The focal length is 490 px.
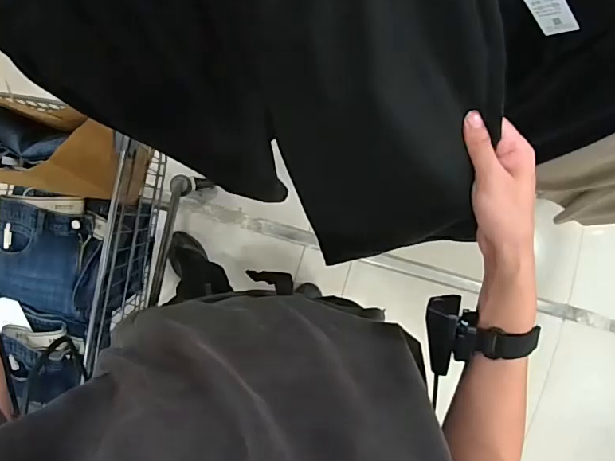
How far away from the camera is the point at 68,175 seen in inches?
26.69

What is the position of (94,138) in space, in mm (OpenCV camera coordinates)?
(-312, -138, 664)

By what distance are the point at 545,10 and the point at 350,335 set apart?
39.5 centimetres

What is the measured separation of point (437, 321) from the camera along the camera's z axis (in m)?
0.407

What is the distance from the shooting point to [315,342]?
0.398 m

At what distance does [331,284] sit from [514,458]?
3.688 feet

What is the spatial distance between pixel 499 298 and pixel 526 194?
0.089 meters

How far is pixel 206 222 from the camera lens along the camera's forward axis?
1.496 metres

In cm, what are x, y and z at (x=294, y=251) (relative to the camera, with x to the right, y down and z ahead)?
(-3.9, 6.5, 149.1)

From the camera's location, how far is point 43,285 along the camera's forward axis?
838mm

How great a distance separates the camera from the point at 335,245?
0.653 m

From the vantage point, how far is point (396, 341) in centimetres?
45.2

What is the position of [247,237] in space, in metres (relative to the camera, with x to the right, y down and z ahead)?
(-0.179, 0.021, 1.452)

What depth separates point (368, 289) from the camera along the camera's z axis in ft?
4.838

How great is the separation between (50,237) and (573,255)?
5.512ft

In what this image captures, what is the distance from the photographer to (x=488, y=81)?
13.78 inches
